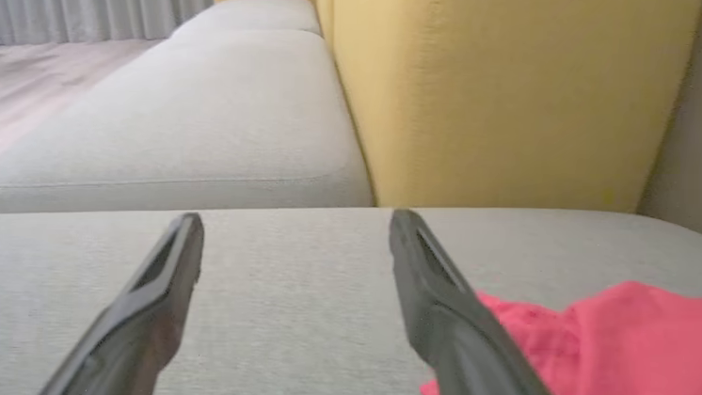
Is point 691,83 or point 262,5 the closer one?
point 691,83

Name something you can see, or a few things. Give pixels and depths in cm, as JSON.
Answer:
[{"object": "crumpled garment", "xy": [676, 368], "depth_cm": 22.5}, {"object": "yellow upholstered backrest", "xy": [504, 20], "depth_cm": 47.9}]

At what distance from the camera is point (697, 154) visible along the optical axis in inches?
21.45

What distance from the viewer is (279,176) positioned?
60.4 cm

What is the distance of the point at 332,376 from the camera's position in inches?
10.33

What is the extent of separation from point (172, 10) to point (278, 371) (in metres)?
3.81

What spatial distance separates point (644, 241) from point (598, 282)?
11.3cm

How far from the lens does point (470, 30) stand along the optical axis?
0.48m

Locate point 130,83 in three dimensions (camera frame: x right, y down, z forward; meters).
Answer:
(-0.438, -0.228, 0.869)

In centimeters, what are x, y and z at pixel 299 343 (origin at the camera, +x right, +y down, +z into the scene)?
(-3.2, 8.9, 28.2)

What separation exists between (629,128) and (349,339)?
0.43 m

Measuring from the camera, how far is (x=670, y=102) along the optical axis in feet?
1.80

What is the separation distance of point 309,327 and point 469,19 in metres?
0.35

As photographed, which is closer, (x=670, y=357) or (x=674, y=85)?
(x=670, y=357)

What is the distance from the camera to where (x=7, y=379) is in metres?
0.24

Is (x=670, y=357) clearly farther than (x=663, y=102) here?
No

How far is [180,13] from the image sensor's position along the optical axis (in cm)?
348.0

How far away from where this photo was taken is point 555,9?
477 mm
